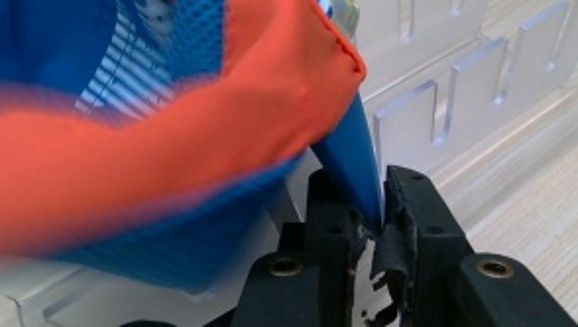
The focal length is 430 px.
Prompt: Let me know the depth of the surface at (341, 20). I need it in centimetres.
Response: 7.9cm

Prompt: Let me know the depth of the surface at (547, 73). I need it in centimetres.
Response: 20.5cm

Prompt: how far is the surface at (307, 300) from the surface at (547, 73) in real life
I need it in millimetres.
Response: 201mm

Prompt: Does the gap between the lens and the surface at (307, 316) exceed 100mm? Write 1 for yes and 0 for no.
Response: 0

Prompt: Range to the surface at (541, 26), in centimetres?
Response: 17.2cm

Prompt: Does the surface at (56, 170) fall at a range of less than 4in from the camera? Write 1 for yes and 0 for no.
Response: 1

